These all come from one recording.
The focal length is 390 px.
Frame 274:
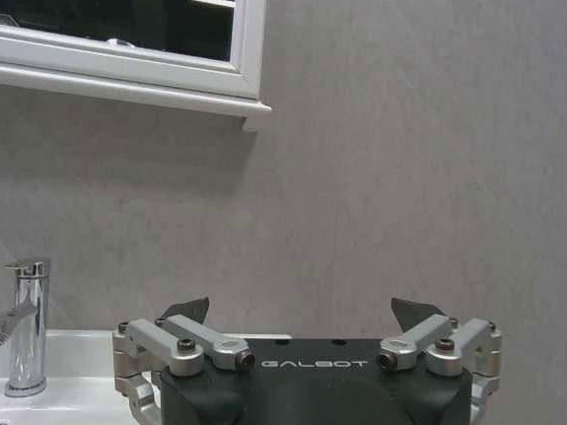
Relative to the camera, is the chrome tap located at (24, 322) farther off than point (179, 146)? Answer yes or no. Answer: no
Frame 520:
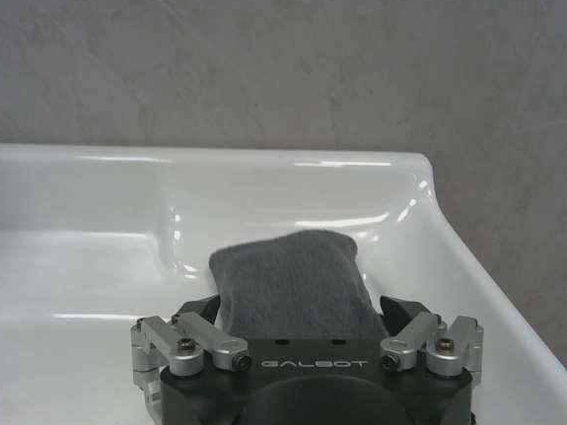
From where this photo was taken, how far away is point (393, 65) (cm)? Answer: 30.6 cm
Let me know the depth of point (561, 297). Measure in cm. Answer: 45.9 cm
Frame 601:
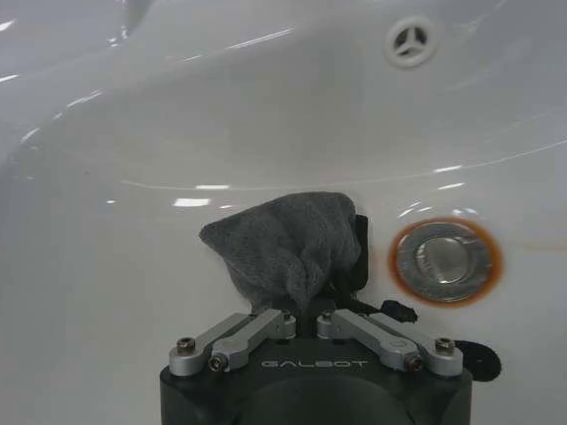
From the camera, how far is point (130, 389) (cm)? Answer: 24.8 cm
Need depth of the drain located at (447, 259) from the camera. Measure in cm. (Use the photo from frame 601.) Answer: 24.6 cm
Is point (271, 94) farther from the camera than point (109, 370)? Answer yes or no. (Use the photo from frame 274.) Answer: yes
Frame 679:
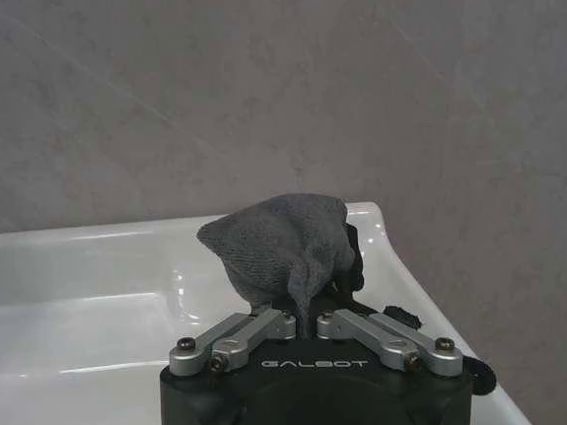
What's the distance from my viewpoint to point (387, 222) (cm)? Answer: 44.2 cm
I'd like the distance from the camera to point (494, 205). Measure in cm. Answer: 45.8 cm
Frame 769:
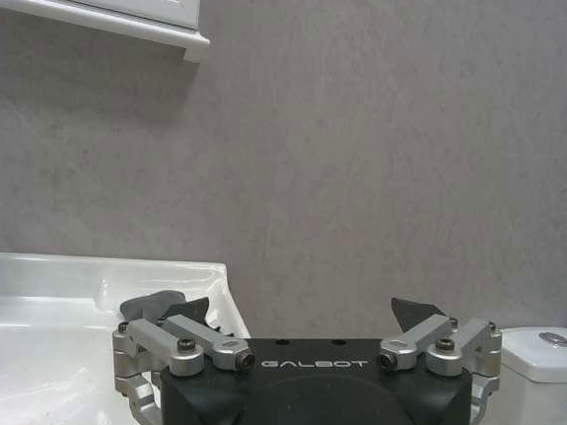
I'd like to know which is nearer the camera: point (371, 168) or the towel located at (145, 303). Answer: the towel located at (145, 303)
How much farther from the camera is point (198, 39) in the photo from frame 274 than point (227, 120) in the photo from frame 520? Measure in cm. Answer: 28.5 cm
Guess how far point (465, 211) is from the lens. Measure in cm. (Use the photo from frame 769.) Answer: 91.6 cm
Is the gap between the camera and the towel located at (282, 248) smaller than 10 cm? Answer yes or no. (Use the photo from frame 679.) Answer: no
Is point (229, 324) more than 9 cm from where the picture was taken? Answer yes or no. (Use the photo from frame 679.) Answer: yes
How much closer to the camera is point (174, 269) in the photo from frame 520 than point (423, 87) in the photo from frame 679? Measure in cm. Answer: 8.8 cm
